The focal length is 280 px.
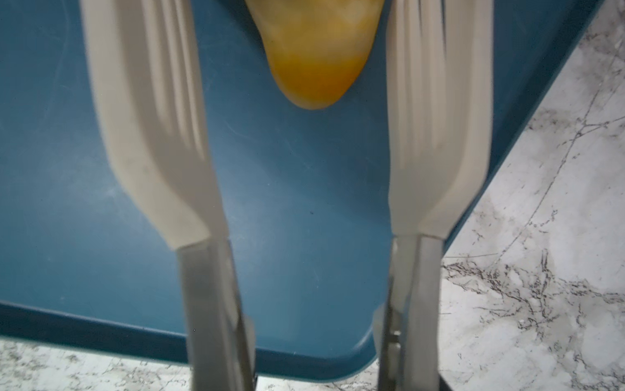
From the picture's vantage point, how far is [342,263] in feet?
0.540

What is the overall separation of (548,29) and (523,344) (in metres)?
0.229

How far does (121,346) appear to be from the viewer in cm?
16.1

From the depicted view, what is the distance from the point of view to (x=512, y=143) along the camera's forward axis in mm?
137

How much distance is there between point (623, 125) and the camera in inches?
6.23

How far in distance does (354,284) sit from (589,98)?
0.170m

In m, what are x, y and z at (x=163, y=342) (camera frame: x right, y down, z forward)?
(-0.087, 0.081, 0.170)

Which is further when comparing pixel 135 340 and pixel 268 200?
pixel 135 340

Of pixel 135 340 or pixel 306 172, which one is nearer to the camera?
pixel 306 172

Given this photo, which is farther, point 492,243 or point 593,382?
point 593,382

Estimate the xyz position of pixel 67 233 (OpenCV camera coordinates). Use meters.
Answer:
(-0.116, 0.017, 0.140)

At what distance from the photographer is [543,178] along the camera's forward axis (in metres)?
0.166

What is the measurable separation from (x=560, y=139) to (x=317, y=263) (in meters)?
0.161

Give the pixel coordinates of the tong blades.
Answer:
(150, 87)

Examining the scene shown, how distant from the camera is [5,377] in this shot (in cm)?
17.4

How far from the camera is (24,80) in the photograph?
4.48 inches

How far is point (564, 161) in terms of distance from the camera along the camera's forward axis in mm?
163

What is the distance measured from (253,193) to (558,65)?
0.519 feet
